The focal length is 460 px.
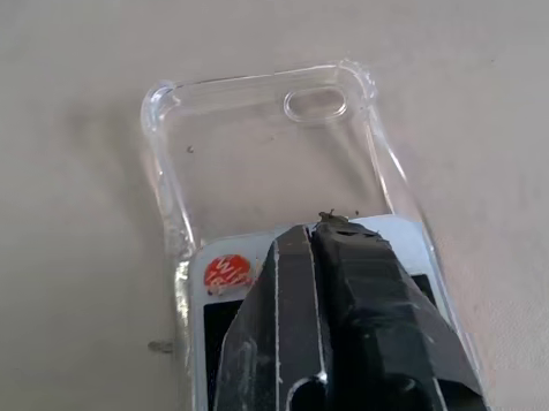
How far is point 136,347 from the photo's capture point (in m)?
0.092

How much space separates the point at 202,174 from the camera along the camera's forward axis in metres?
0.106

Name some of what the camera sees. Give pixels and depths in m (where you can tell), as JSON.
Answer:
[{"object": "clear plastic phone case", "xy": [250, 145]}, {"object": "white smartphone", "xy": [250, 250], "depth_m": 0.095}]

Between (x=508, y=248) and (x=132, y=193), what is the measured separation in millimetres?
83

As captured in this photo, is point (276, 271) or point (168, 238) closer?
point (276, 271)

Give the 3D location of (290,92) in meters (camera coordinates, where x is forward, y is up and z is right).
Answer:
(0.113, 0.028, 0.004)

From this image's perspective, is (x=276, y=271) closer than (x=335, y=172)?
Yes

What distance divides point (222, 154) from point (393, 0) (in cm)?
6.2

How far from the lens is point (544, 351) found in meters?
0.087

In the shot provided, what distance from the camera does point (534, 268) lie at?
0.305ft

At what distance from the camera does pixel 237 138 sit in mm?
109

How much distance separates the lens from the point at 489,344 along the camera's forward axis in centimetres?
8.8

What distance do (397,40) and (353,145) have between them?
1.23 inches

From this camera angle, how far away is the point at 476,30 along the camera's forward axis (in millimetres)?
115

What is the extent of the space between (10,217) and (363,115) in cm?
8.6

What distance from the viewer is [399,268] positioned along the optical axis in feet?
0.254

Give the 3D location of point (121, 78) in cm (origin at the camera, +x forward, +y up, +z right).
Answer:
(11.5, 3.2, -3.9)
